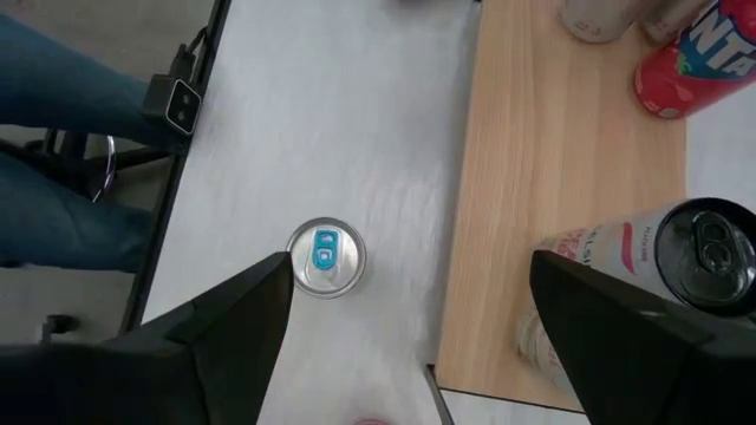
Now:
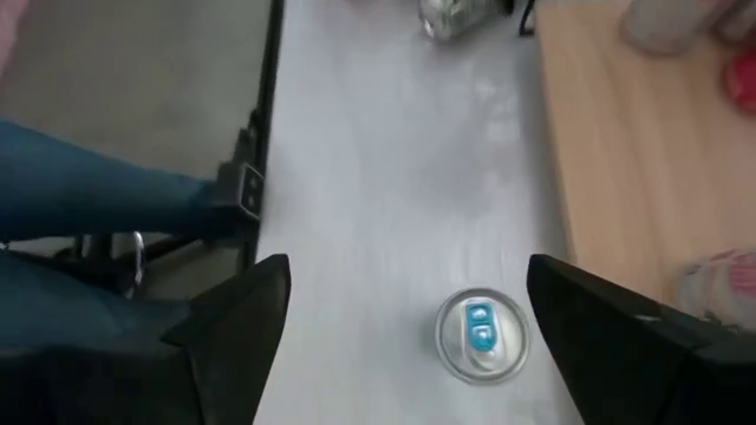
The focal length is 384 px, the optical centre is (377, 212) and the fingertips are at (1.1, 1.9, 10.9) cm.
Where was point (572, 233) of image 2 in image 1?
[459, 198]
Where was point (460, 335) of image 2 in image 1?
[306, 254]
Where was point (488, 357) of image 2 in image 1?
[325, 275]
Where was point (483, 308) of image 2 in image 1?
[331, 235]
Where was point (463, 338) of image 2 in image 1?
[309, 257]
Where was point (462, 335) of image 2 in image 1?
[308, 255]
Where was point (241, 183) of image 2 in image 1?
[171, 97]
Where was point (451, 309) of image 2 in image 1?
[305, 232]
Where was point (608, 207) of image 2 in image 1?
[498, 179]
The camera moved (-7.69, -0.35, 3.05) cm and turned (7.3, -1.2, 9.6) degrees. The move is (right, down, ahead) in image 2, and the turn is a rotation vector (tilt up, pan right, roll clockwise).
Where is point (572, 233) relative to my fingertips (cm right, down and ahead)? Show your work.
Same point in image 1: (459, 198)
Lens distortion: small
Without the rotation = (459, 198) rotated by (-7.3, 1.2, -9.6) degrees = (468, 233)
Parallax in x = 468 − 572 = -104 px
Pixels from centre = 468 − 377 = 91 px
Depth = (focal length × move right − pixels from centre × move ahead) ÷ parallax = (384 × (-7.69) − 91 × 3.05) ÷ (-104) = (-2952.96 − 277.55) ÷ (-104) = -3230.51 ÷ (-104) = 31.1 cm
Right of the camera = (x − centre x) × depth ÷ focal length = (572 − 377) × 31.1 ÷ 384 = 15.8 cm
Down from the camera = (y − centre y) × depth ÷ focal length = (233 − 212) × 31.1 ÷ 384 = 1.7 cm
From the fingertips = (right, down, depth) − fingertips = (15.8, 1.7, 31.1) − (1.1, 1.9, 10.9) = (14.7, -0.2, 20.2) cm
If I closed now, would that point be between the fingertips? no
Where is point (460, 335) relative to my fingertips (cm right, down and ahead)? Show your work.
Same point in image 1: (306, 254)
Lens distortion: small
Without the rotation = (306, 254) rotated by (-7.3, 1.2, -9.6) degrees = (325, 315)
Parallax in x = 325 − 460 = -135 px
Pixels from centre = 325 − 377 = -52 px
Depth = (focal length × move right − pixels from centre × move ahead) ÷ parallax = (384 × (-7.69) − (-52) × 3.05) ÷ (-135) = (-2952.96 − (-158.6)) ÷ (-135) = -2794.36 ÷ (-135) = 20.7 cm
Right of the camera = (x − centre x) × depth ÷ focal length = (460 − 377) × 20.7 ÷ 384 = 4.5 cm
Down from the camera = (y − centre y) × depth ÷ focal length = (335 − 212) × 20.7 ÷ 384 = 6.6 cm
From the fingertips = (right, down, depth) − fingertips = (4.5, 6.6, 20.7) − (1.1, 1.9, 10.9) = (3.4, 4.7, 9.8) cm
If I closed now, would that point be between the fingertips? no
